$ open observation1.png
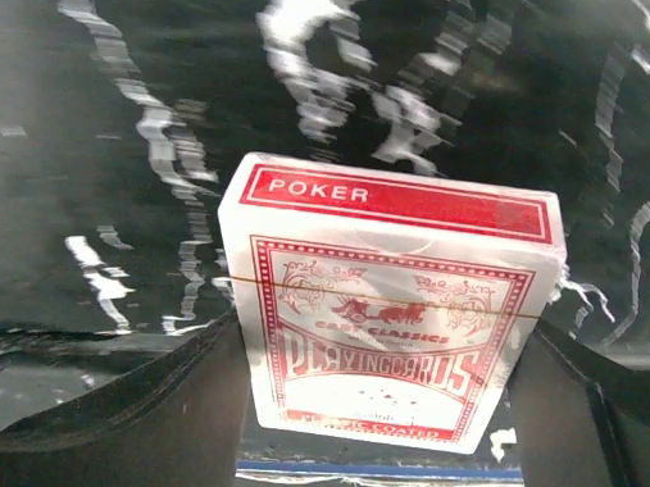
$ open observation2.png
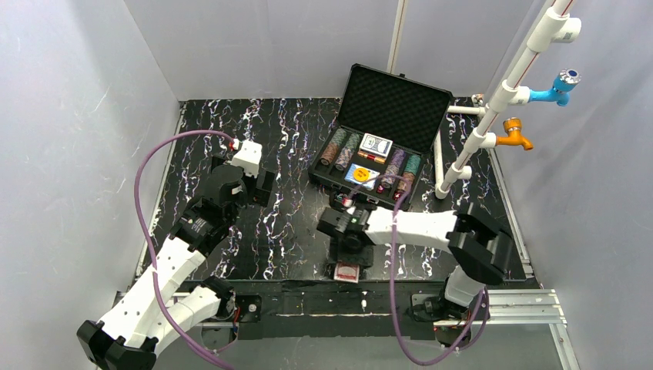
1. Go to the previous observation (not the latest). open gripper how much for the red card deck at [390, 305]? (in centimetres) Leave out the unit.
6.4
